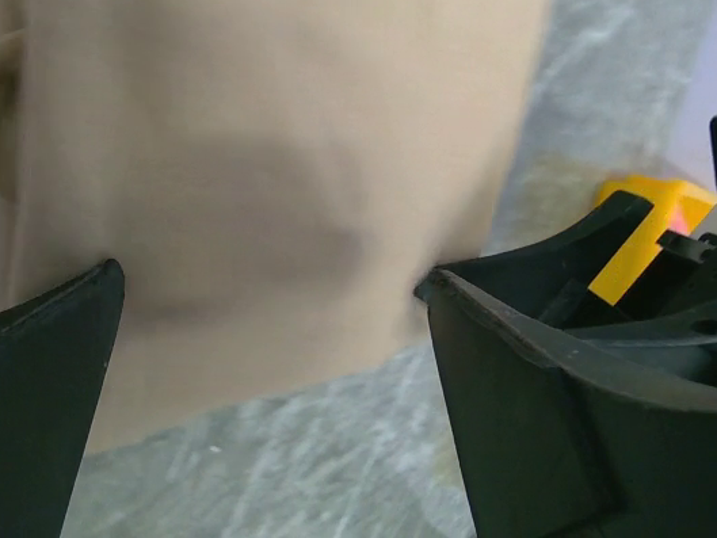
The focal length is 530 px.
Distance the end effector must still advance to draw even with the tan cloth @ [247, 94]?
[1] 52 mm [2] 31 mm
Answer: [1] 52 mm
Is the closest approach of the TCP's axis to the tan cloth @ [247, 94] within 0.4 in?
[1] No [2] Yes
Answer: [1] No
